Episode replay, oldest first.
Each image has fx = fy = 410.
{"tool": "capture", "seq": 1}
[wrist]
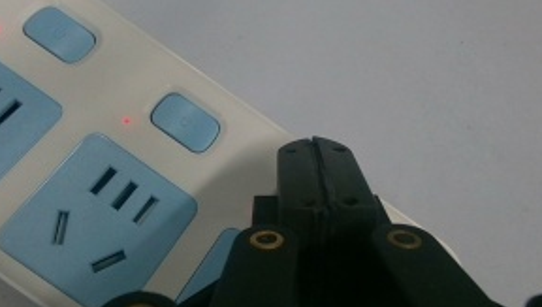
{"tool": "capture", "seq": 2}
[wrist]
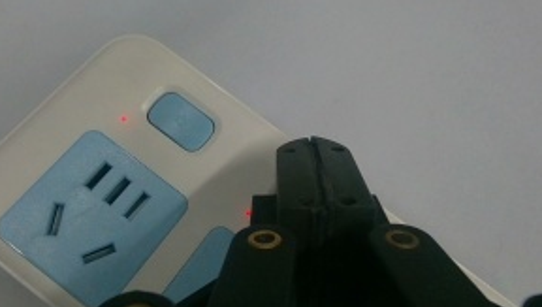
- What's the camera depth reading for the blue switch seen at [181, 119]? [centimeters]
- 11.4 cm
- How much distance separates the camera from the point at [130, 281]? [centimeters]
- 9.9 cm
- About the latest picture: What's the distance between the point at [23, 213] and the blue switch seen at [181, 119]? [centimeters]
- 4.5 cm
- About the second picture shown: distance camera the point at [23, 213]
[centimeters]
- 9.9 cm
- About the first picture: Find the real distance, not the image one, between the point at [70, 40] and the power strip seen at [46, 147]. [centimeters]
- 3.1 cm
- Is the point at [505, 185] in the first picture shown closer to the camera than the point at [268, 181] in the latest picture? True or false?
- false
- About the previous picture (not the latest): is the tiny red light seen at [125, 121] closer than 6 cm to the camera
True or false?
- false
